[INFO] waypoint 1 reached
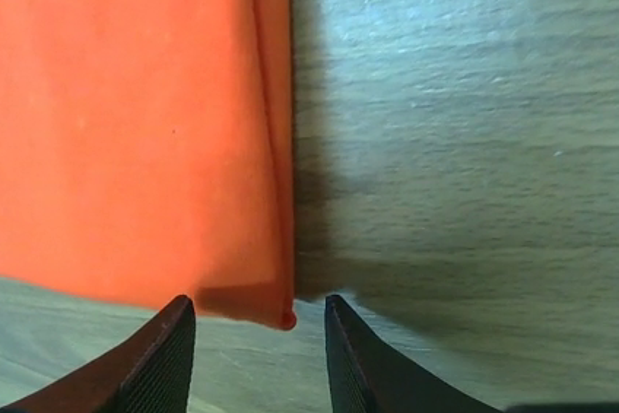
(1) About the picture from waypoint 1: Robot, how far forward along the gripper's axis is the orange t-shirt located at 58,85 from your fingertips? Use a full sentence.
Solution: In the gripper's forward direction, the gap from the tips to the orange t-shirt located at 58,85 measures 6.1 cm.
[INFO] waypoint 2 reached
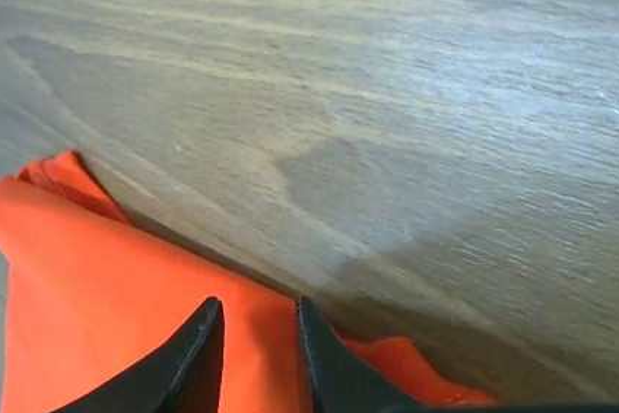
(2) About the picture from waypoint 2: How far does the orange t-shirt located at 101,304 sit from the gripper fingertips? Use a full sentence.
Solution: From the end effector fingertips to the orange t-shirt located at 101,304 it is 9.1 cm.
